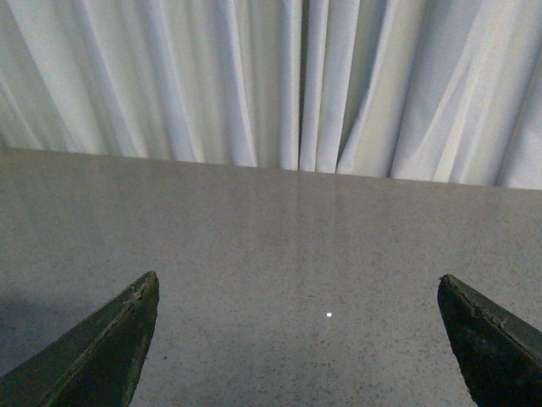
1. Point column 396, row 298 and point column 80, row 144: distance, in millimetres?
Around 751 mm, point to point.
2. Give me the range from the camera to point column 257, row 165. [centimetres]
Close to 72 cm.
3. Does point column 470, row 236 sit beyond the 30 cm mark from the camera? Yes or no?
Yes
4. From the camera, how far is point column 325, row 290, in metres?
Around 0.41 m.
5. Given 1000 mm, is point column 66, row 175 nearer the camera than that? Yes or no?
Yes
